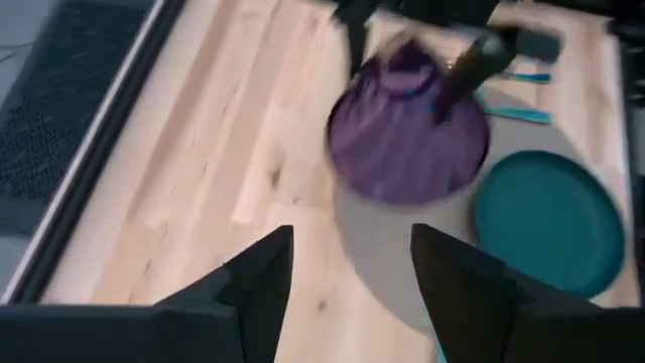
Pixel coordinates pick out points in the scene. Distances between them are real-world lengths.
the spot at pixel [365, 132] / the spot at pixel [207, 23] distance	42.5 centimetres
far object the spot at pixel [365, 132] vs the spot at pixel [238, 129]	The spot at pixel [238, 129]
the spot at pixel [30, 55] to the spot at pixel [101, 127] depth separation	29.3 centimetres
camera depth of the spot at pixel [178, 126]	46.1 centimetres
